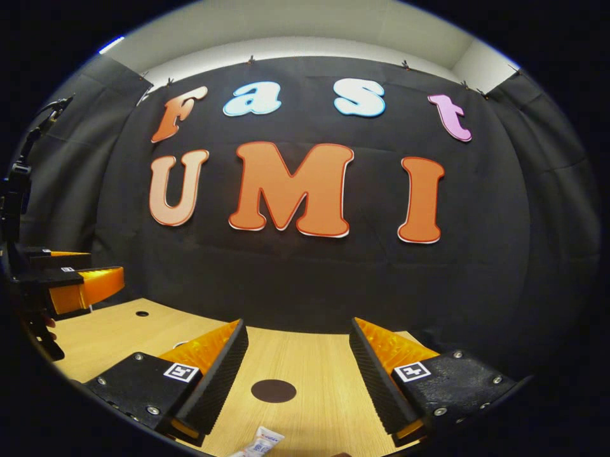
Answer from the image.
Q: whats closer to the camera the spot at pixel (375, 306) or the spot at pixel (277, 384)
A. the spot at pixel (375, 306)
B. the spot at pixel (277, 384)
A: B.
Q: What depth does the camera see the spot at pixel (342, 146) at?
A. 0.598 metres
B. 1.034 metres
C. 1.789 metres
A: A.
Q: Is the spot at pixel (159, 263) less than 1 metre out from the lens?
A. No
B. Yes
A: B.
Q: The spot at pixel (290, 277) from the spot at pixel (290, 304), distance?
A. 0.053 metres
B. 0.112 metres
C. 0.495 metres
D. 0.235 metres
A: B.
